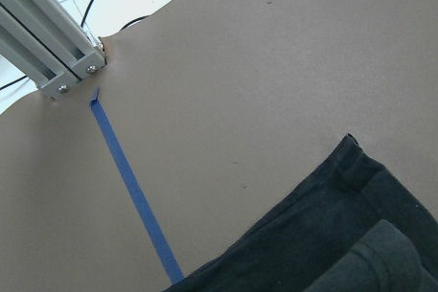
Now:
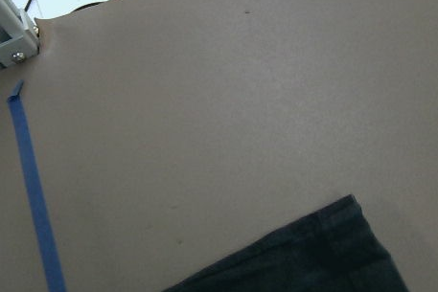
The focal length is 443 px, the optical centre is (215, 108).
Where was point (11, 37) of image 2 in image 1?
[84, 54]
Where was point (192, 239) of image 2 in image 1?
[253, 184]
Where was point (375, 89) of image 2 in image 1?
[383, 46]
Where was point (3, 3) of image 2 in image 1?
[75, 26]
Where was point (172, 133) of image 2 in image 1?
[224, 108]
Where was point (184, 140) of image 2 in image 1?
[234, 111]
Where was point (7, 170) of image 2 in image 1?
[100, 157]
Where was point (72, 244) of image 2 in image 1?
[161, 202]
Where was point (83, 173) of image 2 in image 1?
[160, 149]
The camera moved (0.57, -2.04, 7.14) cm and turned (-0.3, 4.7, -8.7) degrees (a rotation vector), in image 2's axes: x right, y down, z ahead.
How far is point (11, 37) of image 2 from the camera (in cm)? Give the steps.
Match in image 1: (84, 54)
Lens distortion: small
With the camera's turn undone = (84, 54) rotated by (0.3, -4.7, 8.7) degrees = (54, 28)
Shift in x = 54 - 11 = 43 px
Pixels from centre = 54 - 215 = -161 px
Depth = (focal length * move right - pixels from centre * move ahead) / shift = (443 * 0.57 - (-161) * 7.14) / 43 = (252.51 - (-1149.54)) / 43 = 1402.05 / 43 = 32.6 cm
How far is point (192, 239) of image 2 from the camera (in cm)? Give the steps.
Match in image 1: (253, 184)
Lens distortion: small
With the camera's turn undone = (253, 184) rotated by (0.3, -4.7, 8.7) degrees = (205, 184)
Shift in y = 184 - 239 = -55 px
Pixels from centre = 184 - 108 = 76 px
Depth = (focal length * move down - pixels from centre * move ahead) / shift = (443 * (-2.04) - 76 * 7.14) / (-55) = (-903.72 - 542.64) / (-55) = -1446.36 / (-55) = 26.3 cm
